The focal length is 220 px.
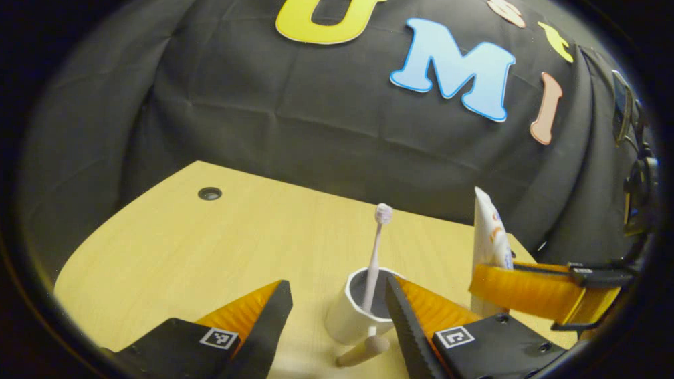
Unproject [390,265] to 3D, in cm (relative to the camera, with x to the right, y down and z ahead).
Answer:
(11.7, 18.8, 43.3)

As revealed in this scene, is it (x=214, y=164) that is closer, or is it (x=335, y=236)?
(x=335, y=236)

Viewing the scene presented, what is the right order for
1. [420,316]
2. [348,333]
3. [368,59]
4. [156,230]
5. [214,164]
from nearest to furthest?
[420,316], [348,333], [156,230], [368,59], [214,164]

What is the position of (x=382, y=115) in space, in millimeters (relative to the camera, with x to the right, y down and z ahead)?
(133, -248, 587)

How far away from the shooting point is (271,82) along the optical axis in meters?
0.557

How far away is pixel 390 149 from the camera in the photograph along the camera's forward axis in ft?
2.067

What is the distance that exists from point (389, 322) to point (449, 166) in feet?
2.022

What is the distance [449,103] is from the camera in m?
0.559

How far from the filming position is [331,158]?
2.139 feet

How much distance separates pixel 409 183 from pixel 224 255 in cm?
58.2

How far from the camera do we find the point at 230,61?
20.37 inches

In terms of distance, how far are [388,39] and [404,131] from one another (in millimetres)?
340

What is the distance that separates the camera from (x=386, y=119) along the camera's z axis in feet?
1.941

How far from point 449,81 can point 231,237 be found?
74.9 cm

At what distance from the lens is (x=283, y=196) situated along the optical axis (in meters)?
0.592

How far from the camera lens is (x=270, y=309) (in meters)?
0.099

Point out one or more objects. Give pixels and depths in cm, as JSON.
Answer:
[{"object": "desktop", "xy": [174, 253], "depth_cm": 29.5}]

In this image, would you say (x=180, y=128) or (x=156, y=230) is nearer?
(x=156, y=230)
